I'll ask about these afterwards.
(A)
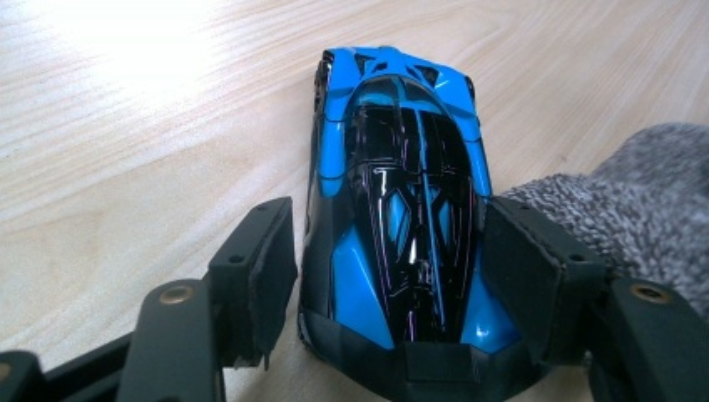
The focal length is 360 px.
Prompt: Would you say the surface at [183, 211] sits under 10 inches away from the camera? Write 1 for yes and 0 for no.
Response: 1

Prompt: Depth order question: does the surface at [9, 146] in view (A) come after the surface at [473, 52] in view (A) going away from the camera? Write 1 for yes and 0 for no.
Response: 0

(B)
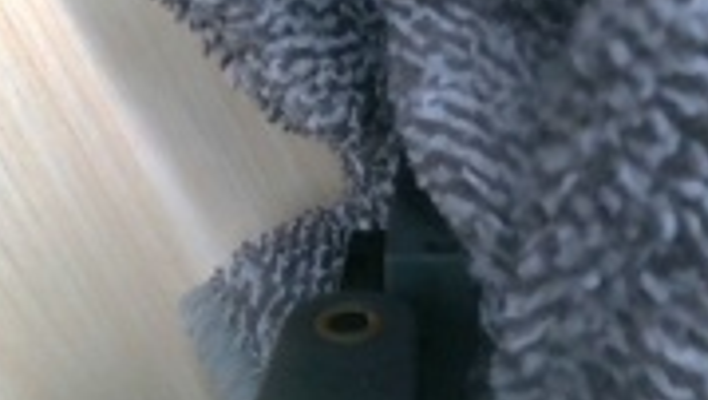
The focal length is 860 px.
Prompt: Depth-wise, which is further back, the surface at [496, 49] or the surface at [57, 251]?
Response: surface at [57, 251]

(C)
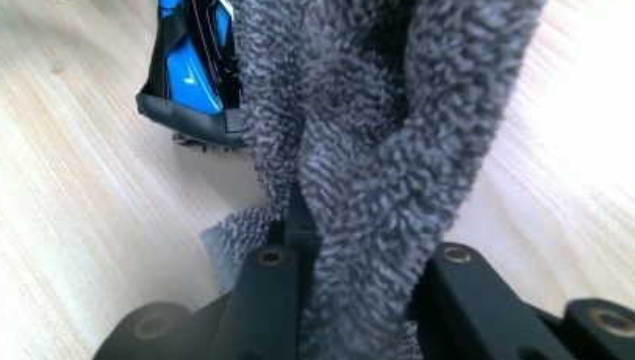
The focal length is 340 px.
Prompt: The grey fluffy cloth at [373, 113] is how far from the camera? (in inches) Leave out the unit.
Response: 3.0

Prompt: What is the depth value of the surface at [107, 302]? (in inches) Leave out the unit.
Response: 4.4

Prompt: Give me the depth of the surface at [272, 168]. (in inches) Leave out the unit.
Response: 3.6

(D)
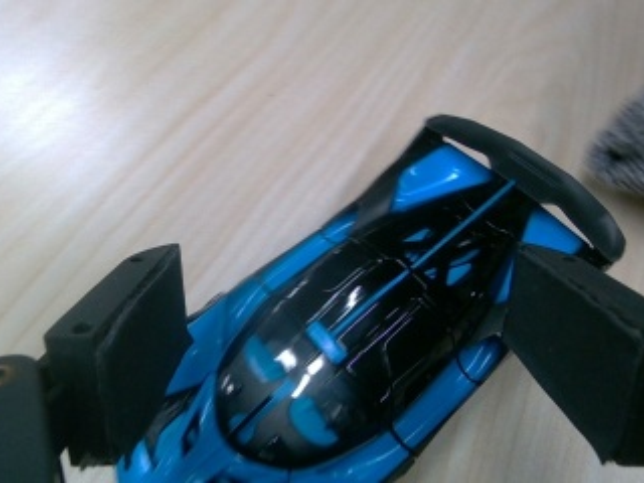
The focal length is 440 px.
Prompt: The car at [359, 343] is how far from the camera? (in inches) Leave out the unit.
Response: 4.6

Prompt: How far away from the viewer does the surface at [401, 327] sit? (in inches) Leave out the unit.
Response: 4.7

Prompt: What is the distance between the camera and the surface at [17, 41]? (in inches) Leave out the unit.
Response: 8.3

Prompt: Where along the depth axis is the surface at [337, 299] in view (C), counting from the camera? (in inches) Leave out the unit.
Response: 2.8

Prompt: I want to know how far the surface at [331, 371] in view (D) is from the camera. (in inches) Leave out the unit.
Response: 4.4

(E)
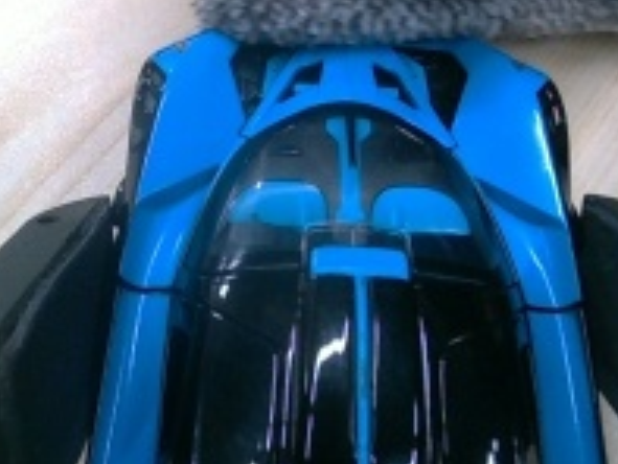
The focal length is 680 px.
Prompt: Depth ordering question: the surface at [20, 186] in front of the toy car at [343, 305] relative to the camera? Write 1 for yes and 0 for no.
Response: 0

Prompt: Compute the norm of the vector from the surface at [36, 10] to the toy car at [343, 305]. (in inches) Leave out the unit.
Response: 4.2

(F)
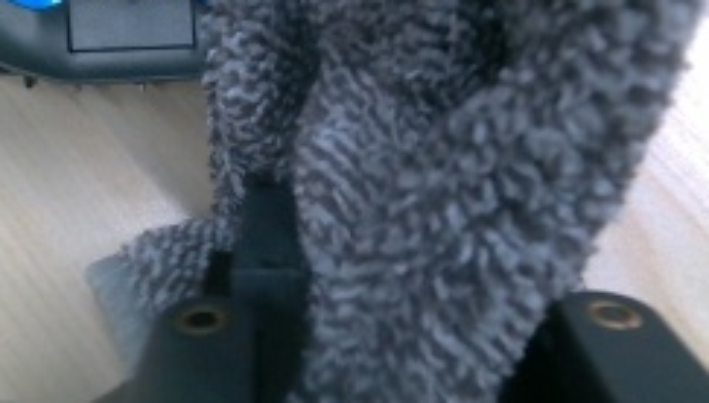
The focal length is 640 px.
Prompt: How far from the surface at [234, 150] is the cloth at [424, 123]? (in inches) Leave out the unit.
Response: 1.1

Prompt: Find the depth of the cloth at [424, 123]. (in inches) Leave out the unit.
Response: 2.9

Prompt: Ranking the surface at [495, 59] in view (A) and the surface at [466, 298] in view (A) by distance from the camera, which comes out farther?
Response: surface at [495, 59] in view (A)

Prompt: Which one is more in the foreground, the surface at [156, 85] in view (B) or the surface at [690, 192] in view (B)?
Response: surface at [690, 192] in view (B)

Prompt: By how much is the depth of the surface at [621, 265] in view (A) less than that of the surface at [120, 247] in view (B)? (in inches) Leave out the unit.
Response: 1.6

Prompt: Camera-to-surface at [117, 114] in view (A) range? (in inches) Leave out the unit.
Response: 5.6

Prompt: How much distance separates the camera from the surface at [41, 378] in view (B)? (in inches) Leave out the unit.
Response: 4.9

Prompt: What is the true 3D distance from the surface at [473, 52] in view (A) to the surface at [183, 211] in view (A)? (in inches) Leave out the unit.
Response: 7.3

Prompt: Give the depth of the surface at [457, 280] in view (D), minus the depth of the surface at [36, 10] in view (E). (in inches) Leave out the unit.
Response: -1.2

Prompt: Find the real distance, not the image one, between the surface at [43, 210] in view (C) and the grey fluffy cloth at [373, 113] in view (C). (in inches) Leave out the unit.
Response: 4.7

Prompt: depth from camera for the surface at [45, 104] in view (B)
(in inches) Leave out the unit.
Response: 5.0

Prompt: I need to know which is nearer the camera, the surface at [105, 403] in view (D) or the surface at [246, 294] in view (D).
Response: surface at [105, 403] in view (D)

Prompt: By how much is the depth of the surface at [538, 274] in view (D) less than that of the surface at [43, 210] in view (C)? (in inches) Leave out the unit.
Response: 1.3

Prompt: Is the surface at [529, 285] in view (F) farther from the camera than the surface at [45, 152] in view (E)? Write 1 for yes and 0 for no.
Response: 0

